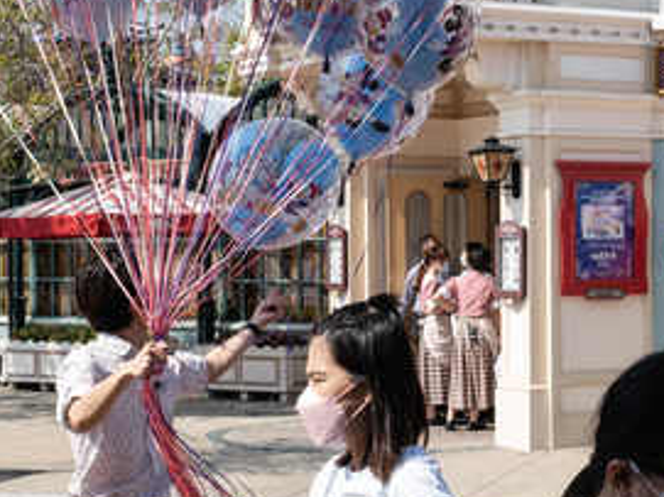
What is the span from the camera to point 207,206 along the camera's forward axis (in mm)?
5730

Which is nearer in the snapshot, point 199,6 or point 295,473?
point 199,6

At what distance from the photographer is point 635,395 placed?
228 cm

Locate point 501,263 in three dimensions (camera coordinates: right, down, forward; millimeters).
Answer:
(1663, 145, 15050)

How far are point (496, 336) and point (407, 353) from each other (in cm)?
1205

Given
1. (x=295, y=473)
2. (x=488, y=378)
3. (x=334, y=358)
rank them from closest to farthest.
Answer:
(x=334, y=358) → (x=295, y=473) → (x=488, y=378)

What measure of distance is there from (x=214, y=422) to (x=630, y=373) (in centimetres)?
1482

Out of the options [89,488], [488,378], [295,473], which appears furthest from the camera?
[488,378]

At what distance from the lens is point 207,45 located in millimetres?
6146

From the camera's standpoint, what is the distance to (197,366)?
5733 millimetres

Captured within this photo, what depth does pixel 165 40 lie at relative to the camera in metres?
6.16

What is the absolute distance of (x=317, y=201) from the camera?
21.8 feet

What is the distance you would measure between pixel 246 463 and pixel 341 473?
405 inches

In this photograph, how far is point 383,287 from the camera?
697 inches

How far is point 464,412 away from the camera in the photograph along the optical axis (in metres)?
16.1

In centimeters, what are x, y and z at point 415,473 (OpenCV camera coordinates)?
(19, 51, 349)

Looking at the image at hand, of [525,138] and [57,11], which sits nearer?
[57,11]

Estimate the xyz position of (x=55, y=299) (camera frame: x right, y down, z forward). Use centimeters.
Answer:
(-388, 73, 2233)

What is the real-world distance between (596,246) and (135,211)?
9.84 meters

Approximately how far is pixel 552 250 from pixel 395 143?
25.1 ft

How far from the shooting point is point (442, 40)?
7.16 m

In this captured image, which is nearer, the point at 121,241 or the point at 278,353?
the point at 121,241

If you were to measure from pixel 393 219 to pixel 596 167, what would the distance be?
3.74m
